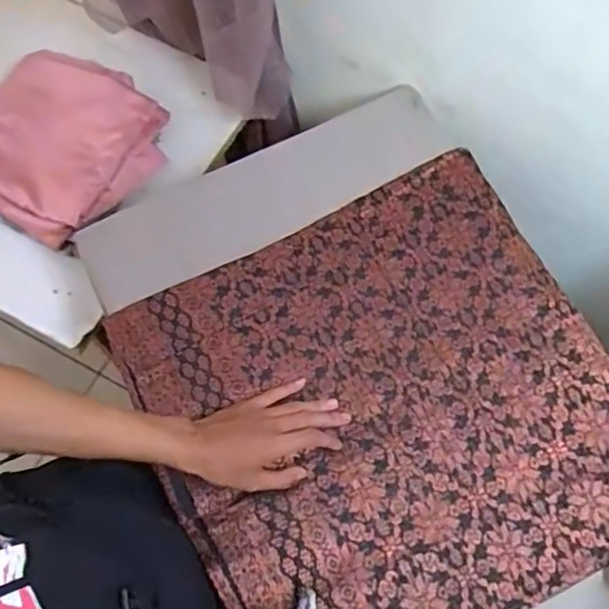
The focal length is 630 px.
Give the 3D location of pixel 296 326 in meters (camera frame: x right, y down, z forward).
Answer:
(-0.009, 0.025, 0.696)

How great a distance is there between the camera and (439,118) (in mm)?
799

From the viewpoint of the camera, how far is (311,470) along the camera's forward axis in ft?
2.090

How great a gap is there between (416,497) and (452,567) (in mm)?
73

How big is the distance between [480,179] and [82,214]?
51.0 cm

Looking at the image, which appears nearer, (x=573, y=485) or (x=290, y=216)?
(x=573, y=485)

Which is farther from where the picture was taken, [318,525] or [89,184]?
[89,184]

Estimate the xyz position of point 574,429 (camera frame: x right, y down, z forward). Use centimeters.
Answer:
(28.5, 13.3, 66.2)

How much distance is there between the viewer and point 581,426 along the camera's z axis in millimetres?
663

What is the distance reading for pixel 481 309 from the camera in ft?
2.323

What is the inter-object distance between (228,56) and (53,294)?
39.8cm

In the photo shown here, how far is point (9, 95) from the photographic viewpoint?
895 millimetres

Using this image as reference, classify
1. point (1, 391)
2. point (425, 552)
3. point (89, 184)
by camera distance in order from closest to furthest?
point (1, 391) < point (425, 552) < point (89, 184)

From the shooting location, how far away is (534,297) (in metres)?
0.708

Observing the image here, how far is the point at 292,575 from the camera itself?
1.973 feet

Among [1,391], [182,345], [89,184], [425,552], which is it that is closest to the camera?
[1,391]

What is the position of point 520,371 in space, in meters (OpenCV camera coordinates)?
(0.234, 0.073, 0.682)

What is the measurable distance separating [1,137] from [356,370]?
0.613m

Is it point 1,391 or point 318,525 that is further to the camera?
point 318,525

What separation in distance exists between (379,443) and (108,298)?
1.386ft

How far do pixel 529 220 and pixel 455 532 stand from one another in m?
0.463

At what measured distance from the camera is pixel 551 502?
2.084ft

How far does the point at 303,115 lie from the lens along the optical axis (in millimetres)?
904
